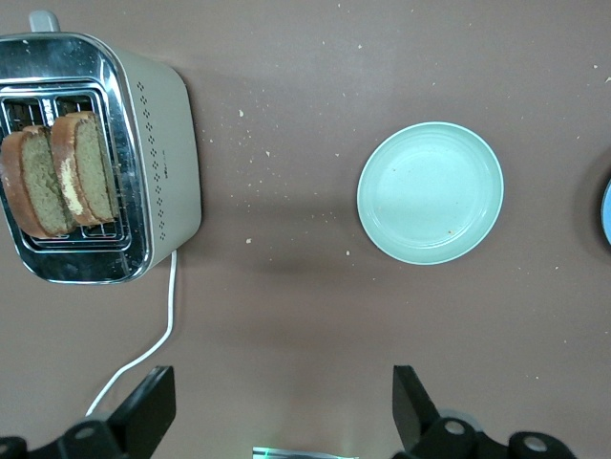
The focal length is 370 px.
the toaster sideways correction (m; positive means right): -0.222
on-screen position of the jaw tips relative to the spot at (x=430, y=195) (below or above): below
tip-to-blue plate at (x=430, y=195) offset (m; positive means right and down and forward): 0.182, -0.084, 0.369
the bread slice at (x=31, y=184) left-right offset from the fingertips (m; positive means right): -0.239
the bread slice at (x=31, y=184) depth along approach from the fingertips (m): 0.172
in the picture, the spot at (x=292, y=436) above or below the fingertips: below
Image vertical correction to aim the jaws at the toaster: up
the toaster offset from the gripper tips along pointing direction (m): 0.189
